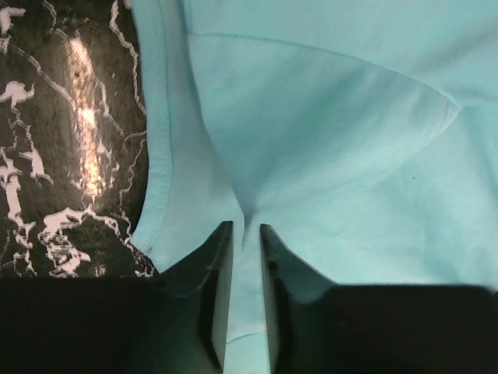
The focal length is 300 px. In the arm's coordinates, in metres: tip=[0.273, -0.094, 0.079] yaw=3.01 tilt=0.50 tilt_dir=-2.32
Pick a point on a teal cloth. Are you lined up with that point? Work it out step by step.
Teal cloth: at (332, 122)
Going straight down, the gripper lands at: (218, 175)
Gap right in the picture ≈ 0.082 m
Gap up in the picture ≈ 0.032 m
Picture right, in the arm's axes = (cos(yaw), sin(yaw)) = (cos(3.01), sin(3.01)) = (-0.991, 0.131)
Picture up, in the arm's axes = (-sin(yaw), cos(yaw)) = (-0.131, -0.991)
Move = gap right × picture right + gap up × picture up = 0.082 × (-0.991, 0.131) + 0.032 × (-0.131, -0.991) = (-0.085, -0.021) m
Goal = tip + move = (0.273, -0.094) + (-0.085, -0.021) = (0.188, -0.115) m
Distance to move = √((-0.085)² + (-0.021)²) = 0.088 m
Lined up (within 0.02 m)? 0.088 ≥ 0.02, so no
